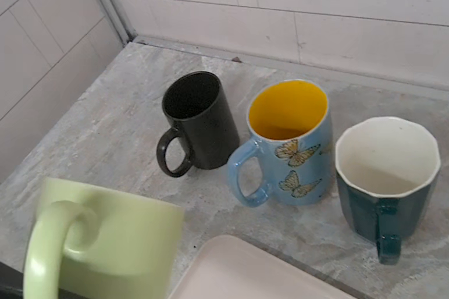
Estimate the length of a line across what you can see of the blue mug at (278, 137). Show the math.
True size ≈ 12.5 cm
Edges: (277, 84), (281, 201)
Size in the image = √((281 - 277)² + (201 - 84)²) = 117 px
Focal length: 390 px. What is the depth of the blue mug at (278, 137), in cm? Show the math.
Depth = focal length · true size / size in the image = 390 · 12.5 / 117 = 41.7 cm
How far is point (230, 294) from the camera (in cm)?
42.9
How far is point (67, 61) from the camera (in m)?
0.775
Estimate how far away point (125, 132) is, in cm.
64.5
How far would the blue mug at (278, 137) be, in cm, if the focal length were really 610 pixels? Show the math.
Depth = focal length · true size / size in the image = 610 · 12.5 / 117 = 65.2 cm
